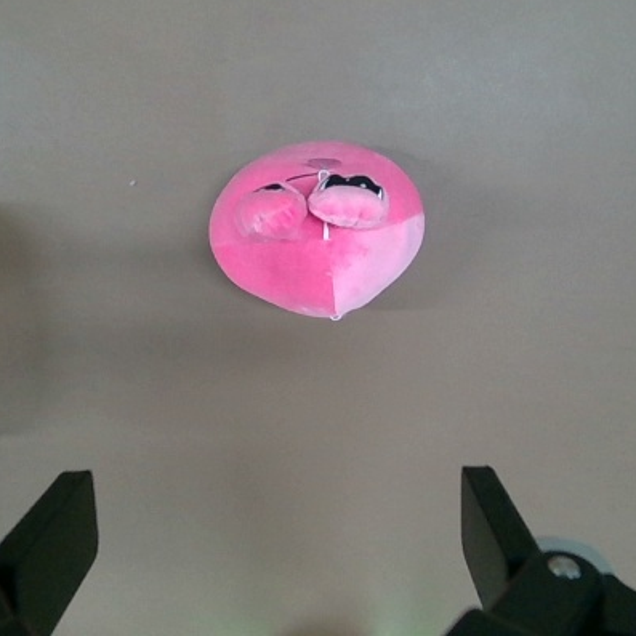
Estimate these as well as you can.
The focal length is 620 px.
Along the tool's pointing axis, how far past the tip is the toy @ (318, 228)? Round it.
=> Approximately 12 in.
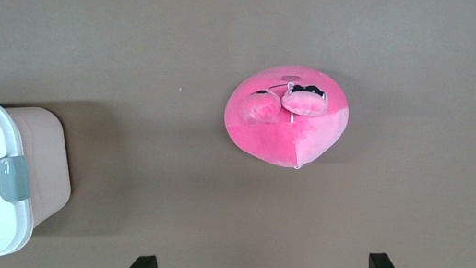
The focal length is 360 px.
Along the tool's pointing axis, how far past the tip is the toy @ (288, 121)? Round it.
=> Approximately 12 in.
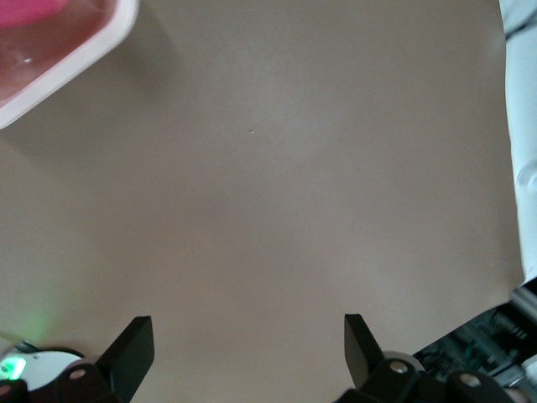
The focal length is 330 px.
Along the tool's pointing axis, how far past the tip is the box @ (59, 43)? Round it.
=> Approximately 10 in.
